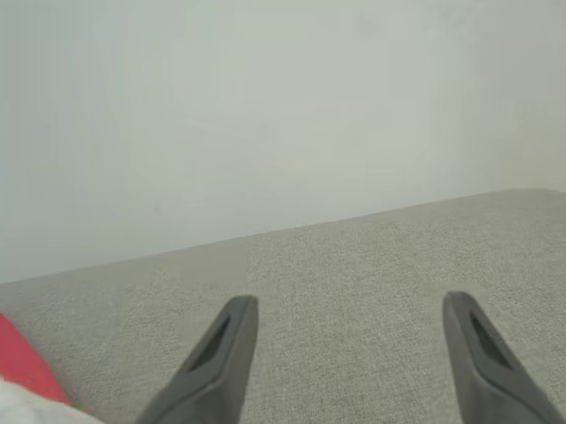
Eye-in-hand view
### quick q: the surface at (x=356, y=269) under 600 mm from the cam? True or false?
true

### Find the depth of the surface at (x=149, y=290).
385 mm

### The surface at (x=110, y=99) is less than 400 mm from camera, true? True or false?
false

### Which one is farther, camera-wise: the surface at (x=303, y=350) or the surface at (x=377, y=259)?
the surface at (x=377, y=259)

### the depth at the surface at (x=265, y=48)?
574 mm

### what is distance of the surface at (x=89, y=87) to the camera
590 mm

